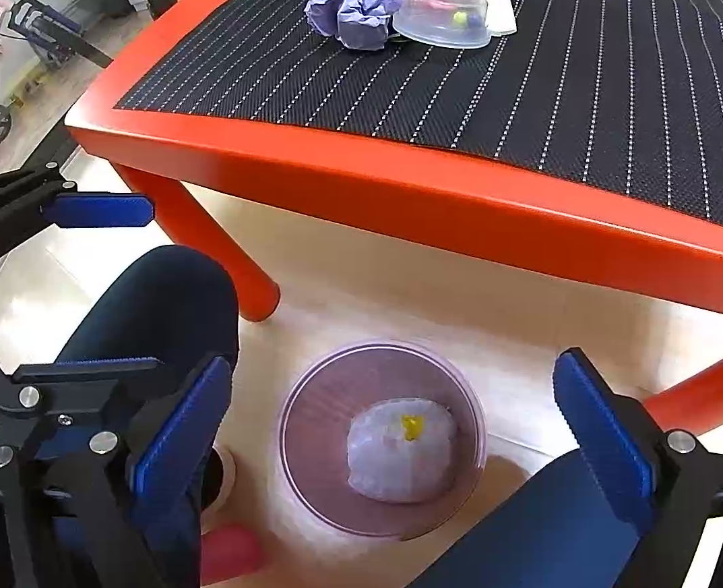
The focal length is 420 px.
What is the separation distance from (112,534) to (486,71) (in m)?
0.241

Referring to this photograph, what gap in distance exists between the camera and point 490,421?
0.556 m

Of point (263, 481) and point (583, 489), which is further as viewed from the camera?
point (263, 481)

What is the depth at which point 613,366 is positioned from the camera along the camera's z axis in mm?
532

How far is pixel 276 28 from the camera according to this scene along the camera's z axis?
0.898 feet

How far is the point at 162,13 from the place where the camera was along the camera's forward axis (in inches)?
49.30

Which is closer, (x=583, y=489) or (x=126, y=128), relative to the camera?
(x=583, y=489)

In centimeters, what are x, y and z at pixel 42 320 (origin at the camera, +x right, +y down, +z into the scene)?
(-89.6, 10.7, 91.0)

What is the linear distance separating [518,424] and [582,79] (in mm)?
485

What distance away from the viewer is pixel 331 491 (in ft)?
1.512

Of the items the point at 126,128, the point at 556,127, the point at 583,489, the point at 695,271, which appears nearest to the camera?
the point at 695,271

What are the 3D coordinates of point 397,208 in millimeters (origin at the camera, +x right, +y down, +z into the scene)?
(17, -39, 188)

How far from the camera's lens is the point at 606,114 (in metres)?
0.163

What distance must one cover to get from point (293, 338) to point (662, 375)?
595 millimetres

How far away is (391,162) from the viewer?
179 millimetres

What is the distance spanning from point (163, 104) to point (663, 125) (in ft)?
1.061

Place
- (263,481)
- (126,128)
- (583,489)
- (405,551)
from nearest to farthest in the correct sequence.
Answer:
(583,489) → (126,128) → (405,551) → (263,481)

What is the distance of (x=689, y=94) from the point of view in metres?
0.156

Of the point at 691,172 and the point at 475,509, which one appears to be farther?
the point at 475,509

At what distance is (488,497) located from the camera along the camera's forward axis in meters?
0.511

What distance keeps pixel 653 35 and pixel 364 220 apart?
0.755 ft

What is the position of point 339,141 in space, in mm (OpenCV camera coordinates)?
(-11, -74, 193)

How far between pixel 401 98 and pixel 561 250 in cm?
11.0
